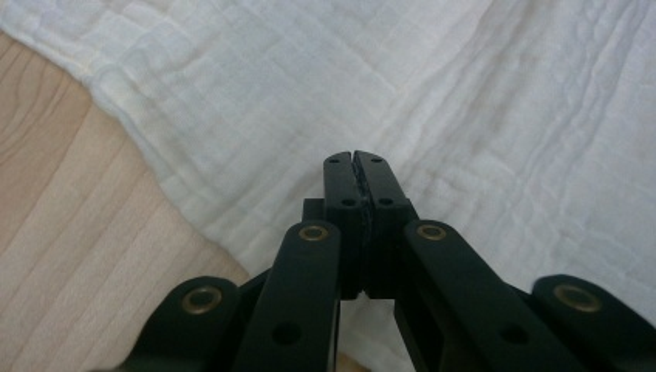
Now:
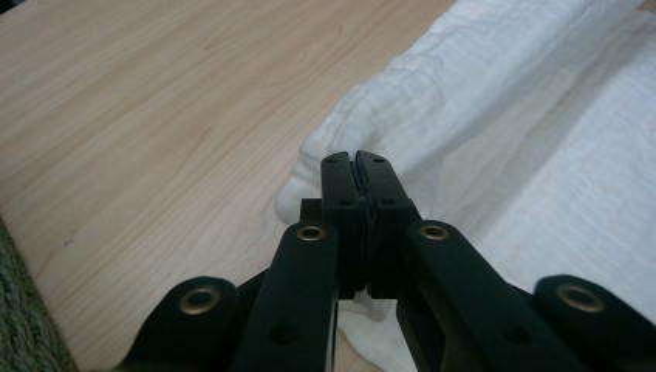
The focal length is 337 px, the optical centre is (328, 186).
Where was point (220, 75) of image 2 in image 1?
out of view
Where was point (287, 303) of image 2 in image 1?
on the gripper
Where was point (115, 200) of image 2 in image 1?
out of view
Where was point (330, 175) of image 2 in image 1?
on the gripper
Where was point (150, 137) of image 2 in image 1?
out of view
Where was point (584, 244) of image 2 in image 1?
[440, 92]
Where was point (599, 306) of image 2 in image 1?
on the gripper
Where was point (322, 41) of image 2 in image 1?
out of view
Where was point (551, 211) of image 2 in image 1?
[400, 54]
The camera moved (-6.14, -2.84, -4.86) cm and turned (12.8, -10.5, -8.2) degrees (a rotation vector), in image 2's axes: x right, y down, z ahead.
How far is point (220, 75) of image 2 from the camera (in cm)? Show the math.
In image 1: out of view, so can't triangulate
Estimated depth ≈ 23.8 cm
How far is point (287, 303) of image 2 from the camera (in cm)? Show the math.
In image 1: it moves with the camera, so can't triangulate
Estimated depth ≈ 5.5 cm
